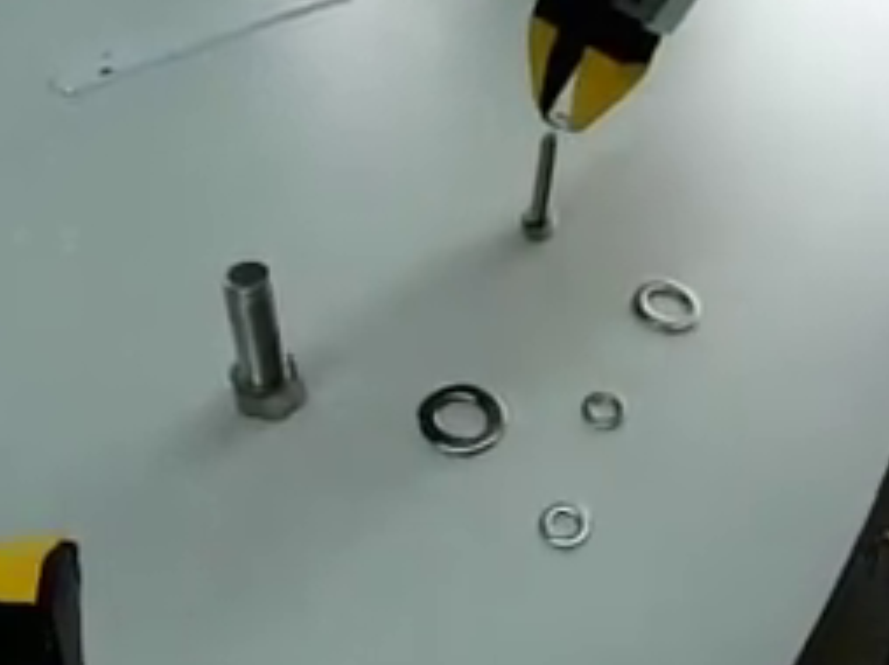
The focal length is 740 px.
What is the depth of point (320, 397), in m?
0.30
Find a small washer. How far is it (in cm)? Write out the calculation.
Pixel: (477, 397)
Edges: (418, 418), (505, 418)
Apparent span = 505 - 418 = 87 px
True span ≈ 3.6 cm
Distance = focal length × true span / apparent span = 740 × 3.6 / 87 = 30.6 cm
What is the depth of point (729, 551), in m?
0.25
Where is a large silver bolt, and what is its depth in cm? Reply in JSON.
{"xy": [267, 390], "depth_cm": 28.5}
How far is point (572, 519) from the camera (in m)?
0.26
